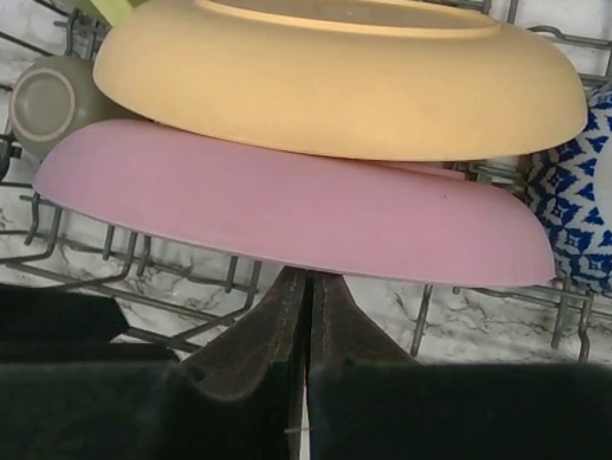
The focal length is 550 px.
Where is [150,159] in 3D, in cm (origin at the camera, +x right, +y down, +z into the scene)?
(-4.4, -2.0, 15.6)

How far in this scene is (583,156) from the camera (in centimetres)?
24.1

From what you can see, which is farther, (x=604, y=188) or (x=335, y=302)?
(x=604, y=188)

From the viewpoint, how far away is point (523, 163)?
0.29 meters

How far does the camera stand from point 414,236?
0.14m

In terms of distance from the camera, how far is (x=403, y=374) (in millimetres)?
33

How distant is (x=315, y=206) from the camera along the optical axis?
14.0 cm

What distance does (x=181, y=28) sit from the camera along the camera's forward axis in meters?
0.17

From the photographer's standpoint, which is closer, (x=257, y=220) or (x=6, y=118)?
(x=257, y=220)

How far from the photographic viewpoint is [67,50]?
36.2cm

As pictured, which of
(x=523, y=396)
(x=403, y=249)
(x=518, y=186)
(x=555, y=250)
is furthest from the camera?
(x=518, y=186)

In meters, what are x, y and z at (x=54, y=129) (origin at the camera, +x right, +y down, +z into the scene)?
(-0.134, -0.054, 0.296)

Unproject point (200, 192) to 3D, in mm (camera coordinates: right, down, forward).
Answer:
(-28, -10, 145)

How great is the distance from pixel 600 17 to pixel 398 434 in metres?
0.33

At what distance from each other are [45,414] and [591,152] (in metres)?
0.26

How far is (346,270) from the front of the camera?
0.437 ft

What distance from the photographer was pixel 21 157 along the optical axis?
376mm

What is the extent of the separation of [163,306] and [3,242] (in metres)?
0.13

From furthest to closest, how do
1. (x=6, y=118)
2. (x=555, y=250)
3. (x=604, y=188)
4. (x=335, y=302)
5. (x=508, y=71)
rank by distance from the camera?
(x=6, y=118) > (x=555, y=250) > (x=604, y=188) > (x=508, y=71) > (x=335, y=302)

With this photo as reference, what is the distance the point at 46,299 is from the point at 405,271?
0.433ft

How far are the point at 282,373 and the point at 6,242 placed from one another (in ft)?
1.20

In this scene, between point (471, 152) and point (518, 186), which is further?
point (518, 186)

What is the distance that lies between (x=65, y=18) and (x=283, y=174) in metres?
0.30
